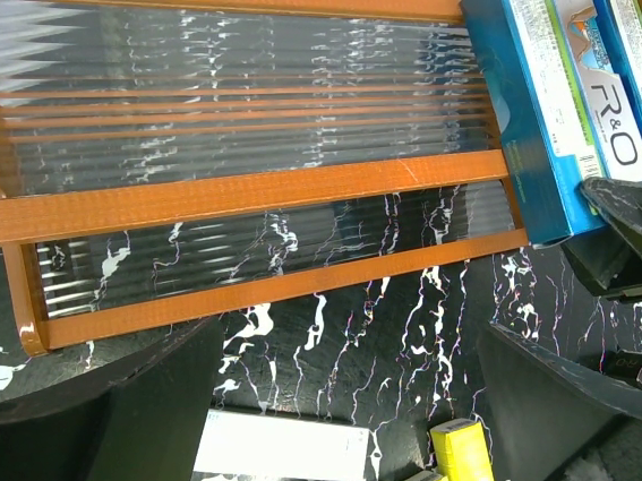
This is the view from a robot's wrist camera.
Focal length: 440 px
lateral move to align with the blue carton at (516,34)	Right: 0.104 meters
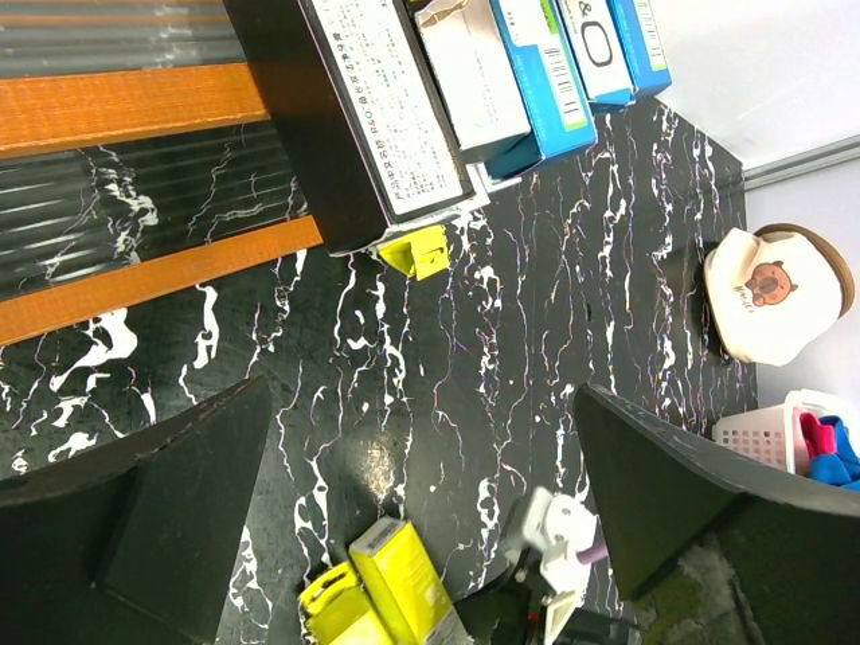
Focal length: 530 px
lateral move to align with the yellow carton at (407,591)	Left: 0.015 meters
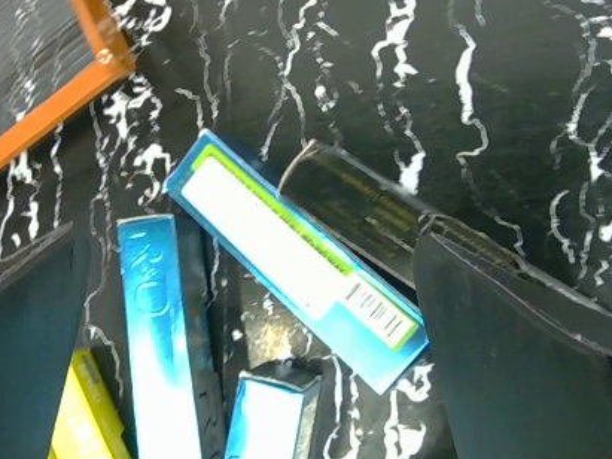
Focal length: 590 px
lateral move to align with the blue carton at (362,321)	Right: 0.063 meters
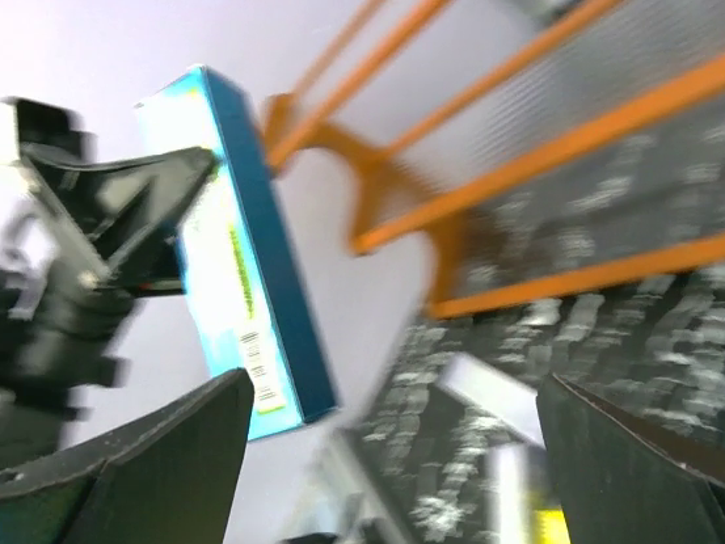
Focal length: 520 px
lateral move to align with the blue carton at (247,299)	Left: 0.071 meters
